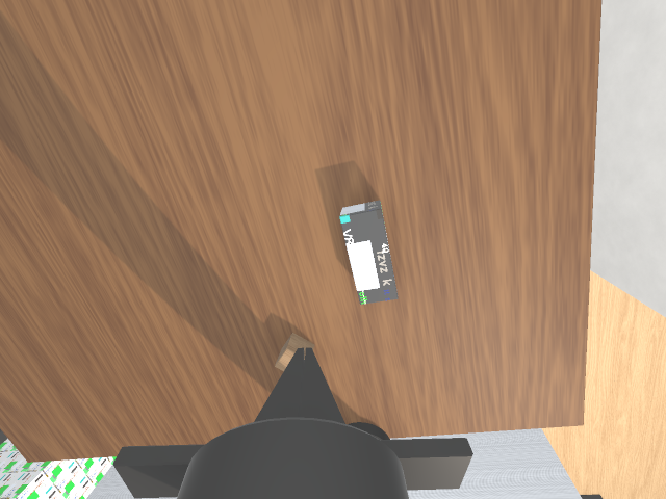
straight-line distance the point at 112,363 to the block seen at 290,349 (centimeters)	31.8
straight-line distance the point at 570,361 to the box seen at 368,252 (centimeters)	31.3
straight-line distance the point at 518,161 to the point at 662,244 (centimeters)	49.2
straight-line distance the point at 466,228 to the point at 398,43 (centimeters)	20.4
